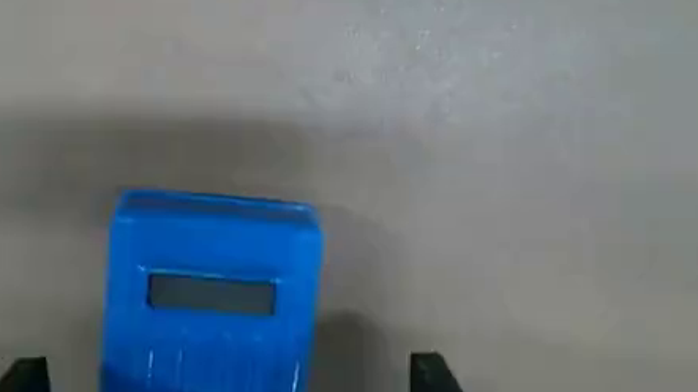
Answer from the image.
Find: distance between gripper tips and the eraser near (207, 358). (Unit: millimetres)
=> 11 millimetres
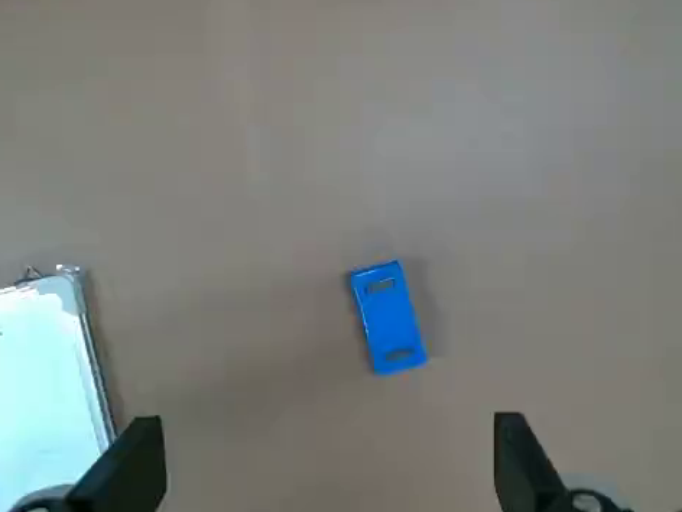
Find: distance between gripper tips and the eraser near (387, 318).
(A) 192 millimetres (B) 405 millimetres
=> B
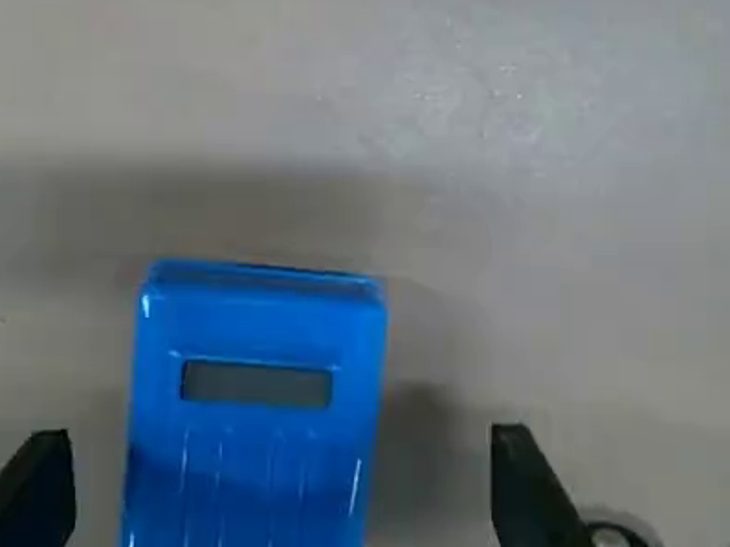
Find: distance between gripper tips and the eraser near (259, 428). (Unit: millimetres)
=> 14 millimetres
